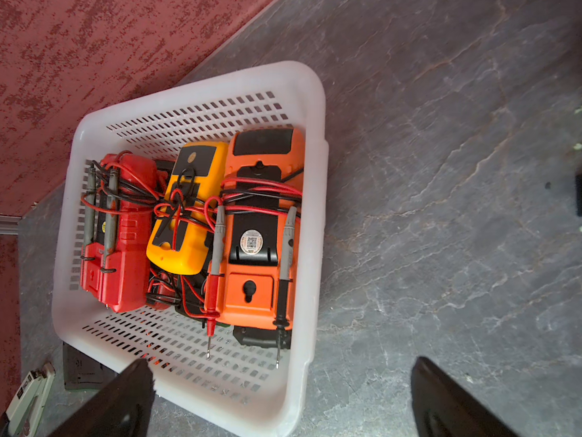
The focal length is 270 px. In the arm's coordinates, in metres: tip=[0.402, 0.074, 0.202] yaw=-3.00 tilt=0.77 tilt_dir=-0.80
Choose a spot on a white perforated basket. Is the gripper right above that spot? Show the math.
White perforated basket: pixel (198, 84)
Spot straight below the gripper: (376, 305)
Offset right in the picture ~ -0.129 m
Offset up in the picture ~ 0.189 m
Picture right, in the arm's axes = (cos(yaw), sin(yaw)) = (cos(-3.00), sin(-3.00)) = (-0.990, -0.141)
Picture up, in the arm's axes = (-sin(yaw), cos(yaw)) = (0.141, -0.990)
Move = offset right * picture right + offset up * picture up = -0.129 * (-0.990, -0.141) + 0.189 * (0.141, -0.990) = (0.154, -0.169) m
Goal = tip + move = (0.402, 0.074) + (0.154, -0.169) = (0.556, -0.095) m
Distance to move = sqrt(0.154**2 + (-0.169)**2) = 0.229 m
Lined up (within 0.02 m)? 0.229 >= 0.02, so no
